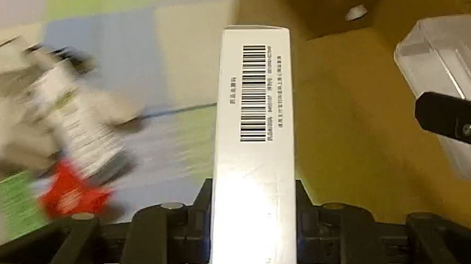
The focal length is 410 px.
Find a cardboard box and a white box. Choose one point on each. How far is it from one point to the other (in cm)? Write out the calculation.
Cardboard box: pixel (346, 4), depth ≈ 49.5 cm
White box: pixel (255, 174), depth ≈ 11.3 cm
Difference across the image ≈ 17.2 cm
Depth difference = 49.5 − 11.3 = 38.2 cm
Total distance = √(difference across the image² + depth difference²) = √(17.2² + 38.2²) = 41.9 cm
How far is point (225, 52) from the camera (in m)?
0.14
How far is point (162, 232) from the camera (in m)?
0.09
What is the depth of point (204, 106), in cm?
41.7
